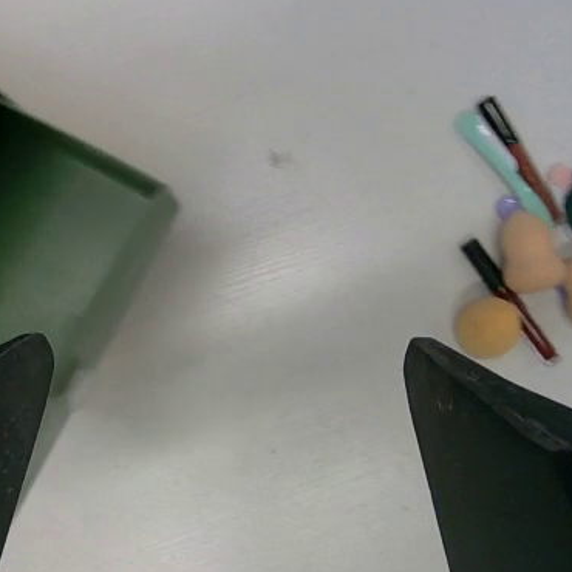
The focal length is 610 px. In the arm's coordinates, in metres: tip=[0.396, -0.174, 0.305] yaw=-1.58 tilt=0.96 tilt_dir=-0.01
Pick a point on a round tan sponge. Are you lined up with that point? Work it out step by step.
Round tan sponge: pixel (489, 322)
Going straight down, the gripper lands at: (242, 330)
Error right in the picture ≈ 0.164 m
Error up in the picture ≈ 0.006 m
Picture right, in the arm's axes = (cos(yaw), sin(yaw)) = (cos(-1.58), sin(-1.58)) = (-0.009, -1.000)
Picture up, in the arm's axes = (-sin(yaw), cos(yaw)) = (1.000, -0.009)
Move = error right × picture right + error up × picture up = 0.164 × (-0.009, -1.000) + 0.006 × (1.000, -0.009) = (0.005, -0.164) m
New position = tip + move = (0.396, -0.174) + (0.005, -0.164) = (0.401, -0.338) m
Length of the move = √(0.005² + (-0.164)²) = 0.164 m
Lined up (within 0.02 m)? 0.164 ≥ 0.02, so no
